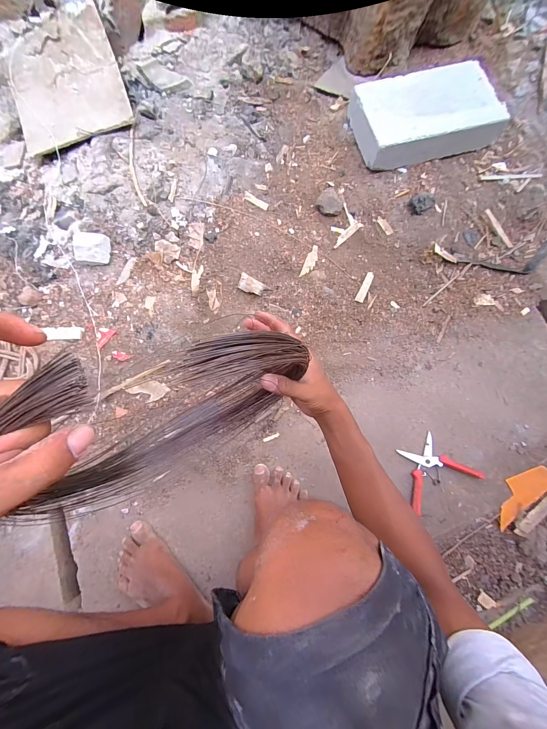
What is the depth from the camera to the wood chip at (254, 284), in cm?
68.6
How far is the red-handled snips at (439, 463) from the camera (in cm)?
62.2
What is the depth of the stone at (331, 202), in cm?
71.6
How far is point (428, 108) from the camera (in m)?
0.683
